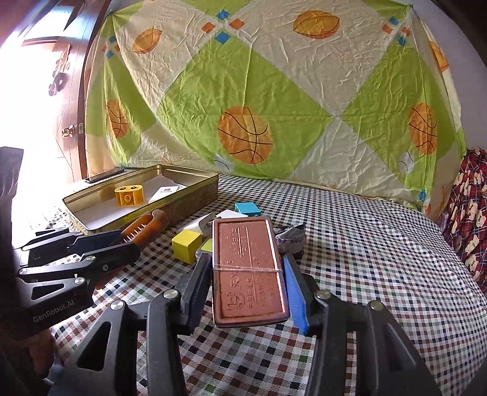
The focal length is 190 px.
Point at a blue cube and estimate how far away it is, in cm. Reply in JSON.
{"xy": [247, 208], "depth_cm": 28.8}
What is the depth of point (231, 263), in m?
0.110
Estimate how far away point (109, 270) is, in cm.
10.8
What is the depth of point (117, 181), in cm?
34.6
